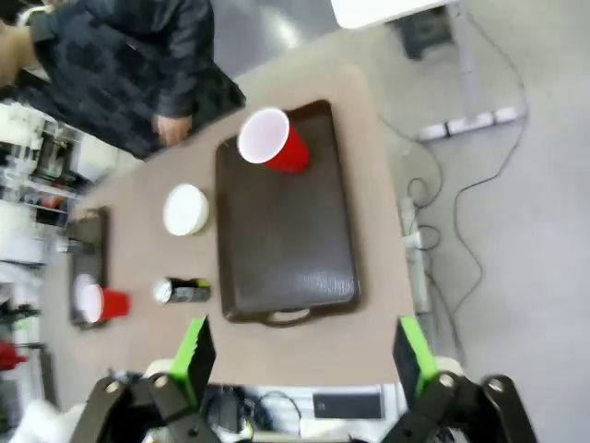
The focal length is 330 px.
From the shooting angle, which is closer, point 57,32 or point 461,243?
point 57,32

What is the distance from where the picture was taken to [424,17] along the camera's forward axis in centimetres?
127.6

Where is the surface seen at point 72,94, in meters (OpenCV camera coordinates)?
(-0.548, -0.329, 0.645)

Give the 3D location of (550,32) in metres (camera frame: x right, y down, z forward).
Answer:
(1.274, -0.978, 1.097)

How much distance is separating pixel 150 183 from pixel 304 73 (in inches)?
50.39

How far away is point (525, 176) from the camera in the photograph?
115.0cm

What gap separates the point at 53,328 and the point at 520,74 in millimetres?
4545

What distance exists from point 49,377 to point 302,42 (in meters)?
4.336

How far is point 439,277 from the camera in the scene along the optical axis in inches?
50.37

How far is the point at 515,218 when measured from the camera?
1.153m

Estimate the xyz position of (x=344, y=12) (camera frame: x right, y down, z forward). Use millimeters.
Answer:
(113, -501, 659)

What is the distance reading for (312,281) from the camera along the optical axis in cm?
57.1

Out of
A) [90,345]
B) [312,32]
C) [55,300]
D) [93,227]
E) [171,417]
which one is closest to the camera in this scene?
[171,417]

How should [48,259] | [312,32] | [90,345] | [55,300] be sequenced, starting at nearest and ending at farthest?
[90,345]
[312,32]
[55,300]
[48,259]

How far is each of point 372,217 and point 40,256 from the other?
14.084ft

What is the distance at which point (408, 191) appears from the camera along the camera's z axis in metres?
1.405

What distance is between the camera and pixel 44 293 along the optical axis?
3203mm

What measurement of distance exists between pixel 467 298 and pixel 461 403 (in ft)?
4.306

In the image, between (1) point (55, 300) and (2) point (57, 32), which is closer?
(2) point (57, 32)

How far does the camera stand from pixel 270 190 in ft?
2.118

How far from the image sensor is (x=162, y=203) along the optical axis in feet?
2.694

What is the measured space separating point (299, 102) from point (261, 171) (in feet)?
0.530

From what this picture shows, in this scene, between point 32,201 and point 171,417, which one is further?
point 32,201
